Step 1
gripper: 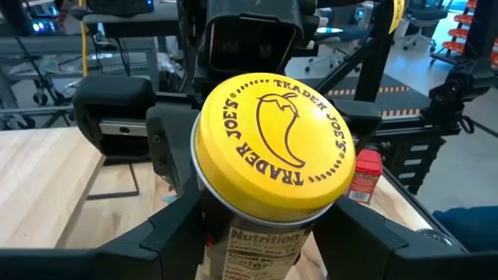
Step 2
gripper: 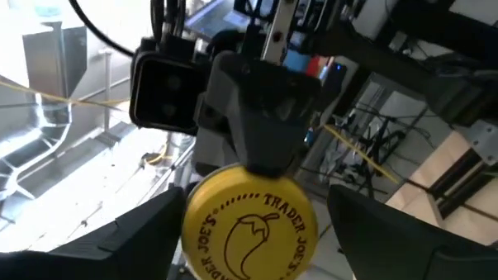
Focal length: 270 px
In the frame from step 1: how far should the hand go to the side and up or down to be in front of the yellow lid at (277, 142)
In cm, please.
Right 0.1cm; up 3.3cm.
